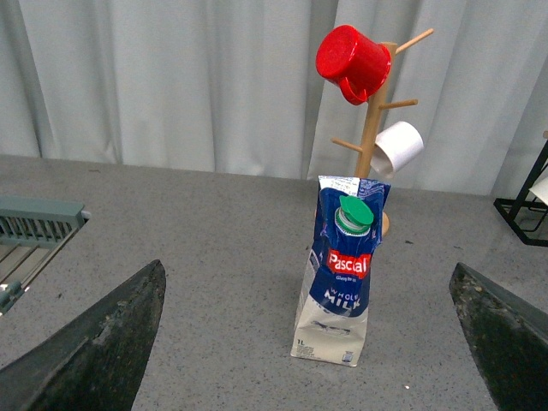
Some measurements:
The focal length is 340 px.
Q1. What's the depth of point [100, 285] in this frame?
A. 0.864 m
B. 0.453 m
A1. B

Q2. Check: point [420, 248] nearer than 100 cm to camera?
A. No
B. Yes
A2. B

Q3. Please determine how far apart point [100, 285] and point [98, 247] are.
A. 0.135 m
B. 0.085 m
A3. B

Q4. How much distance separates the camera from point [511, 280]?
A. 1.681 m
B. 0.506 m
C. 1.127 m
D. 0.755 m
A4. B

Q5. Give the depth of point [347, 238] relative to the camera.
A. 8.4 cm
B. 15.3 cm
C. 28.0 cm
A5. C

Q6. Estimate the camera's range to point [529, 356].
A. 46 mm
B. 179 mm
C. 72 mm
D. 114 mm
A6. C

